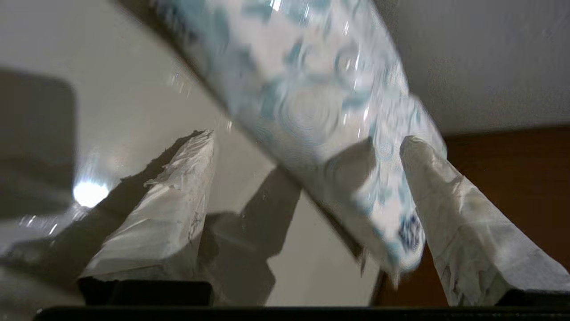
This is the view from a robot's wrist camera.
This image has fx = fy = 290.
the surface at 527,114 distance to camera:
22.0 cm
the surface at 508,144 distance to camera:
23.3 cm
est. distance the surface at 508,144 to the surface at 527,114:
2.6 cm
